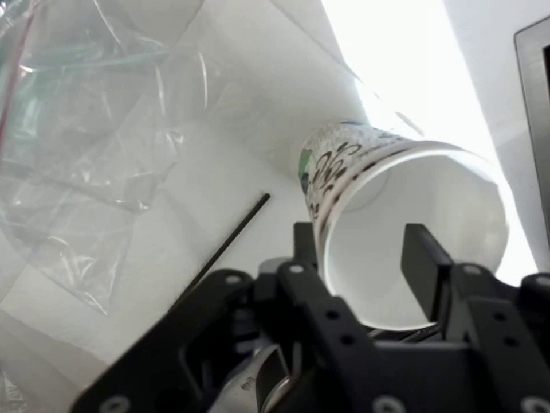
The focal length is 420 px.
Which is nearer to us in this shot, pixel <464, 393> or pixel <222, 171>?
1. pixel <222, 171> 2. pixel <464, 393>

2. pixel <464, 393>

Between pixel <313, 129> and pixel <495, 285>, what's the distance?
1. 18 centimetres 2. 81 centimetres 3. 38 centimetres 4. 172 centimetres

1. 18 centimetres

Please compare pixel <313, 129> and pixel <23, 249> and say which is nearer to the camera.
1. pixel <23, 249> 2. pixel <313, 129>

1. pixel <23, 249>

